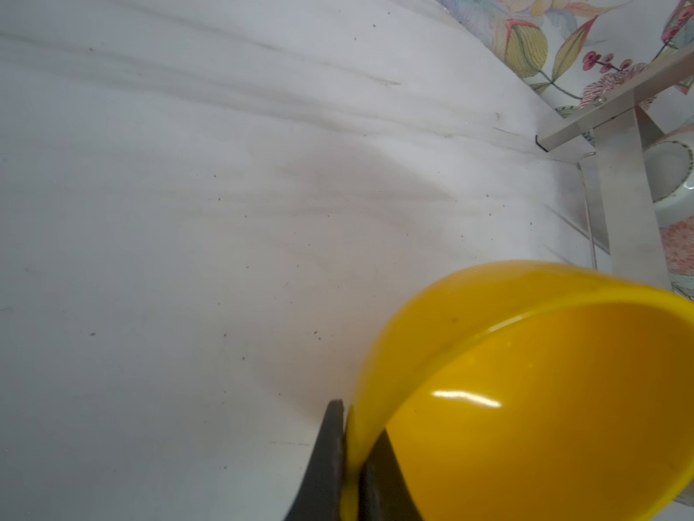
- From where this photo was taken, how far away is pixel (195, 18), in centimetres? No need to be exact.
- 15cm or so.
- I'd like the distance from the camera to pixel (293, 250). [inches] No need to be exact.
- About 6in from the camera.
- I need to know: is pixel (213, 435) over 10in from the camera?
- no
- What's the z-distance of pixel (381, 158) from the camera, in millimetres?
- Roughly 191mm from the viewpoint.
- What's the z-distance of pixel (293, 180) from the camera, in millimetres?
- 158mm from the camera.
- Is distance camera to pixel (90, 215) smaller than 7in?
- yes
